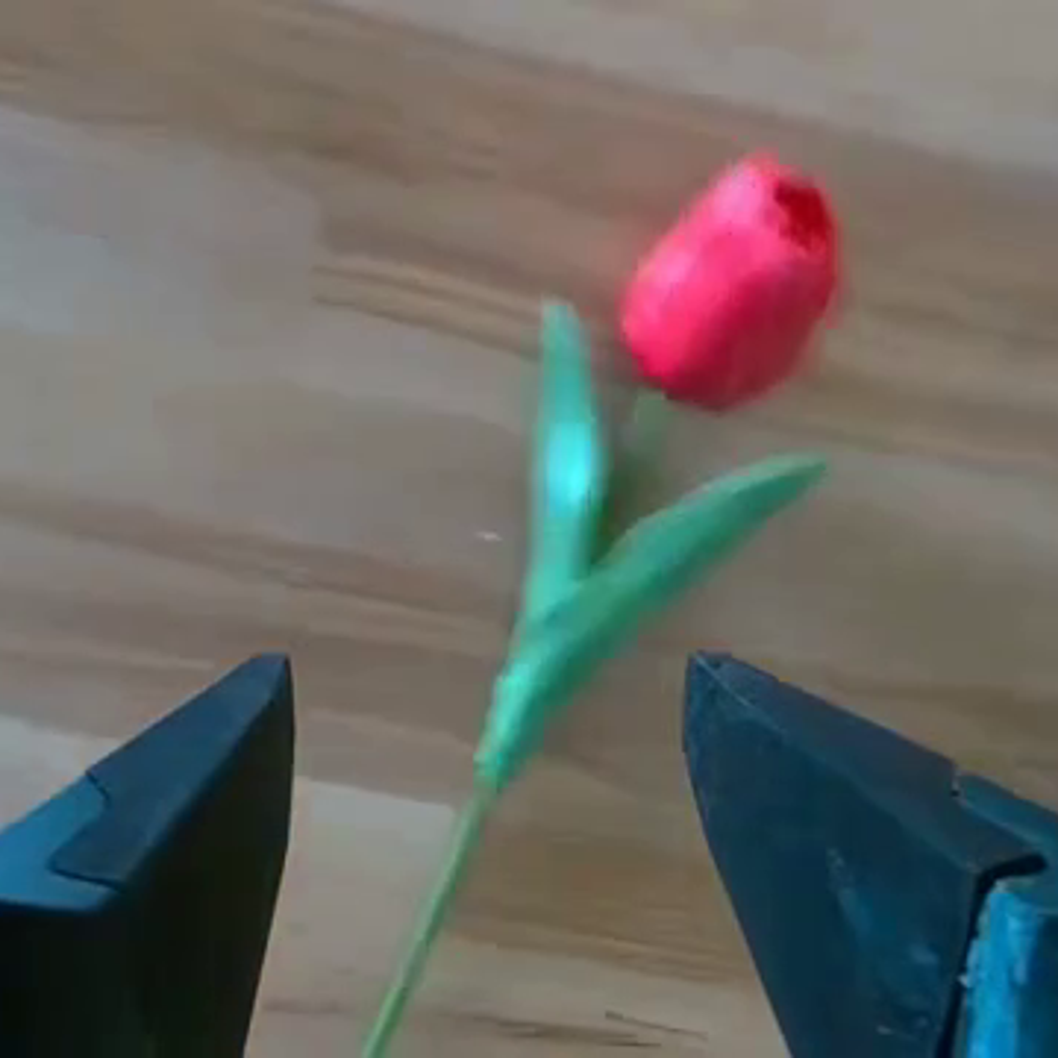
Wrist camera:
- On screen, is the stem @ (477, 806) positioned down or up compared with the red tulip @ (739, 277)?
= down
- is the red tulip @ (739, 277) less than 0.03 m across
(Y/N)
= N.
- Which way along the image's horizontal axis does the stem @ (477, 806) need to go to meet the red tulip @ (739, 277)? Reply with left or right.
= right
